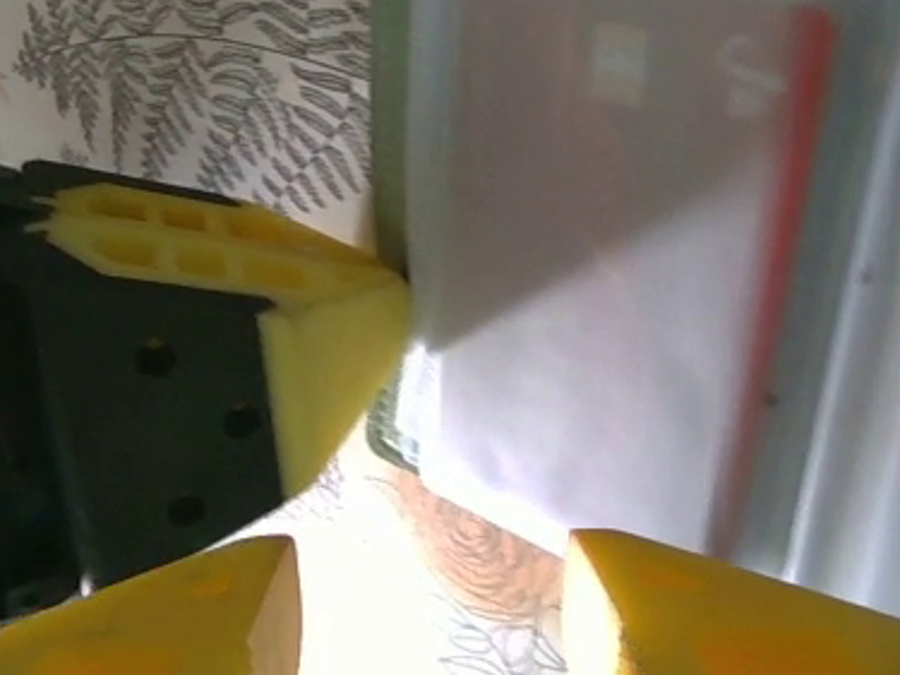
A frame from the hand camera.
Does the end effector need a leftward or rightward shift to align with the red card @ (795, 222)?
right
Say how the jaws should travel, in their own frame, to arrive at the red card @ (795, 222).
4.7 cm to the right; 2.1 cm up; 3.9 cm forward.
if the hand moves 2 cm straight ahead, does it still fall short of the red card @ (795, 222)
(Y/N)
Y.
